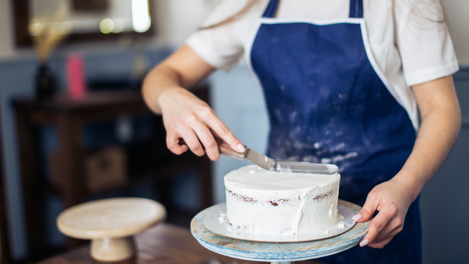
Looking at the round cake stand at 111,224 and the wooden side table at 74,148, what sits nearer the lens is the round cake stand.
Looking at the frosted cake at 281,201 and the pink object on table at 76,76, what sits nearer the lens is the frosted cake.
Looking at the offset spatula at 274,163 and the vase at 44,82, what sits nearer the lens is the offset spatula.
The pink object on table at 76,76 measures 6.0 centimetres across.
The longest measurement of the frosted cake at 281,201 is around 19.3 centimetres.
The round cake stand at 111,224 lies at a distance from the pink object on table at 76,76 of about 118.4 centimetres.
